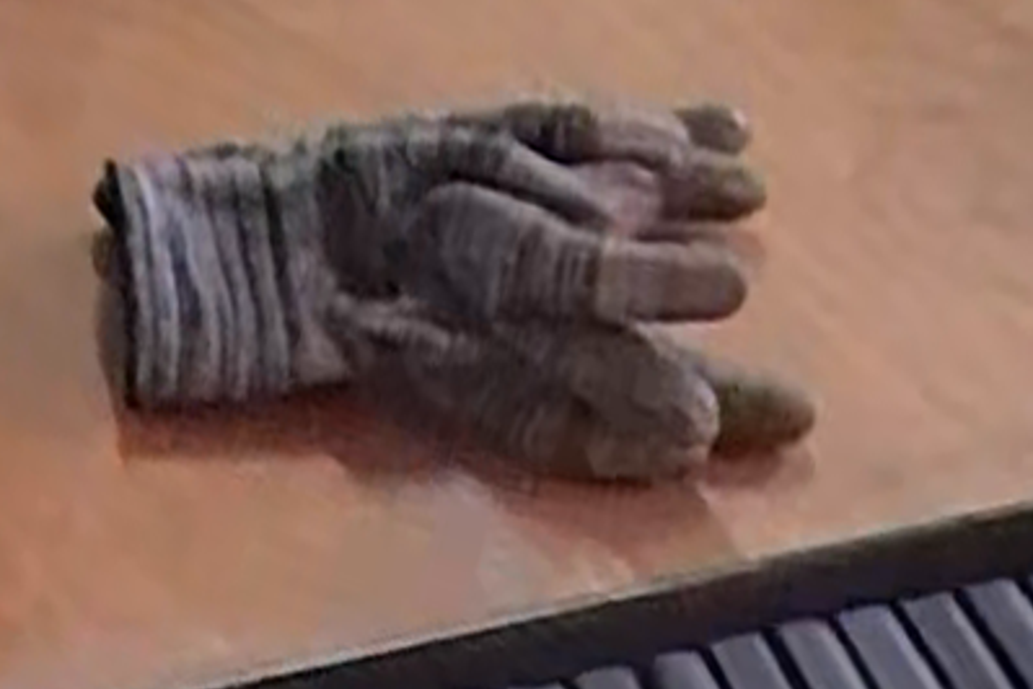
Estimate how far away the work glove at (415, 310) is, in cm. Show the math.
Edge pixels: (100, 291), (747, 291)
Actual span ≈ 15.6 cm
Span in pixels = 747 − 100 = 647 px
Focal length ≈ 2060 px
Distance = focal length × actual span / span in pixels = 2060 × 15.6 / 647 = 49.7 cm
